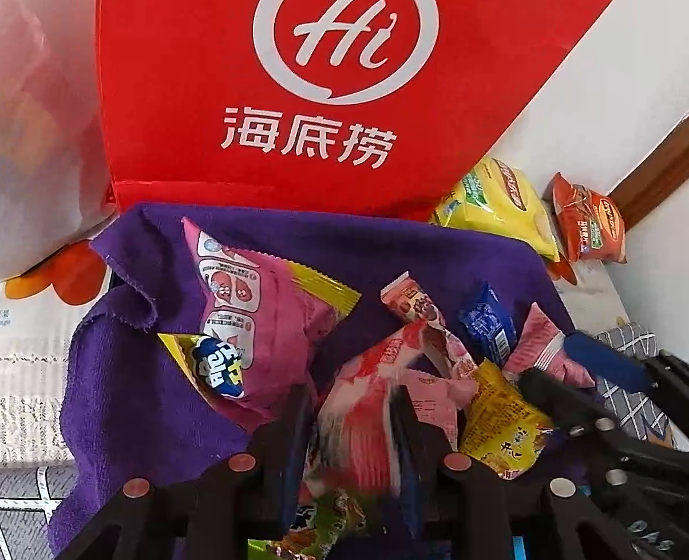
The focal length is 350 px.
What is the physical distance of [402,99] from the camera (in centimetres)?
16.5

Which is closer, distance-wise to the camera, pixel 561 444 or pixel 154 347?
pixel 154 347

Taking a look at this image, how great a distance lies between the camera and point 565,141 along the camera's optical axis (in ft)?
1.179

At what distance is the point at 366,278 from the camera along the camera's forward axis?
239 millimetres

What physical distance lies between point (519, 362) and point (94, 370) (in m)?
0.247

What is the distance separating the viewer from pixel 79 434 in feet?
0.356

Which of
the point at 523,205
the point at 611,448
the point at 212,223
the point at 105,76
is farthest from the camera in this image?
the point at 523,205

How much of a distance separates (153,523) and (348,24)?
0.183m

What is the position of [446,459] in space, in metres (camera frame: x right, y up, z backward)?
(0.024, -0.042, -0.073)

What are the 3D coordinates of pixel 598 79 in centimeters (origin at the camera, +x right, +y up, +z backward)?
(28.2, 23.3, -27.1)

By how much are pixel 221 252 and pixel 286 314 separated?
37mm

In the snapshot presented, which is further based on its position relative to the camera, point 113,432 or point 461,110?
point 461,110

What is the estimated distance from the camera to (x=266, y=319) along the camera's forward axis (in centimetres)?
13.2

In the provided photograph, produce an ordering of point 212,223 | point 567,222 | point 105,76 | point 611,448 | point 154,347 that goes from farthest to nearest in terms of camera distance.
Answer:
1. point 567,222
2. point 212,223
3. point 154,347
4. point 105,76
5. point 611,448

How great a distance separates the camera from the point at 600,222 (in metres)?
0.411

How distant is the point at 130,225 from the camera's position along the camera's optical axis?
6.67 inches

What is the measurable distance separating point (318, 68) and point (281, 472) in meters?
0.161

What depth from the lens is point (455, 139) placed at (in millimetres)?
192

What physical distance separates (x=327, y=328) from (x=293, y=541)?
96mm

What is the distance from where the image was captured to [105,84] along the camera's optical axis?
0.116 meters

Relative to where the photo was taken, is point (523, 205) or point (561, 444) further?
point (523, 205)

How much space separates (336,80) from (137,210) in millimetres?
130

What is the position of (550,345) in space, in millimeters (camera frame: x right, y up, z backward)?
(141, -42, -208)
